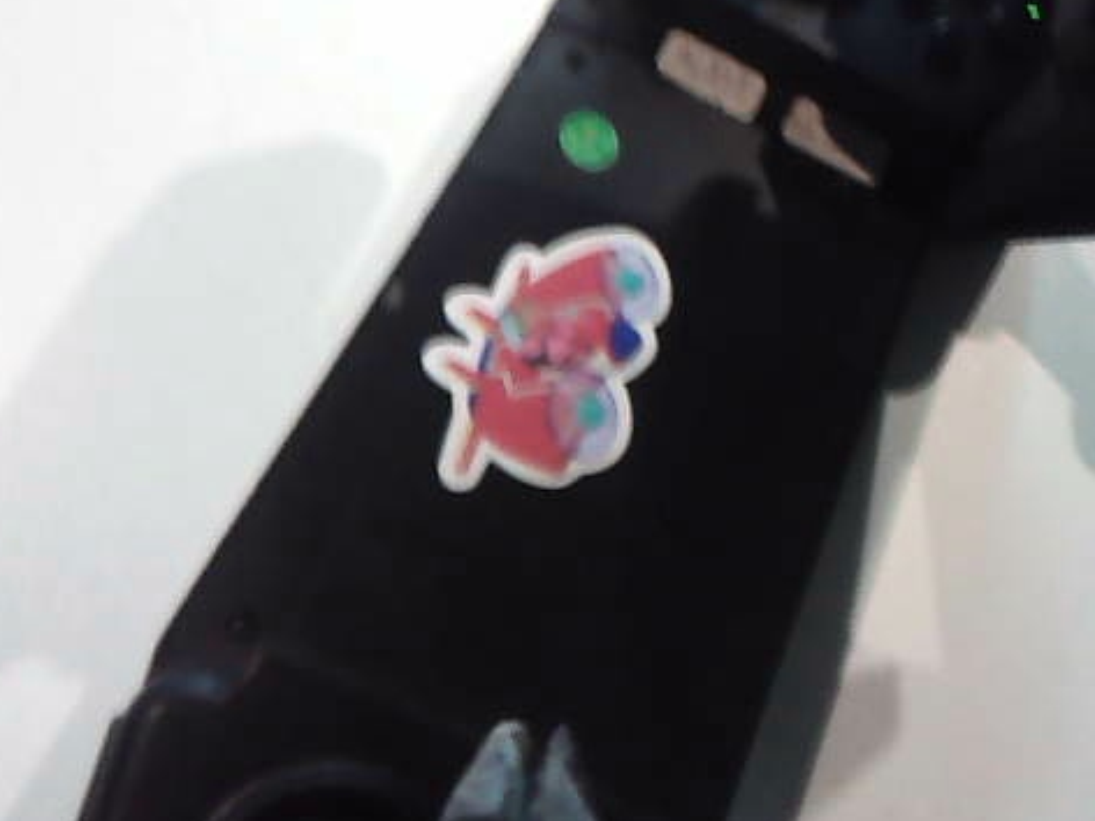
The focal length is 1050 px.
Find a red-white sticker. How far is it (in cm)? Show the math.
Pixel: (550, 346)
Endpoints: (535, 249), (570, 483)
Size in the image = √((570 − 535)² + (483 − 249)²) = 237 px
Physical size ≈ 3.8 cm
Depth = focal length × physical size / size in the image = 1050 × 3.8 / 237 = 16.8 cm
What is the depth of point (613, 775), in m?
0.143
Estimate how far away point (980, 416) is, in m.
0.214
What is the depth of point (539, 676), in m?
0.145
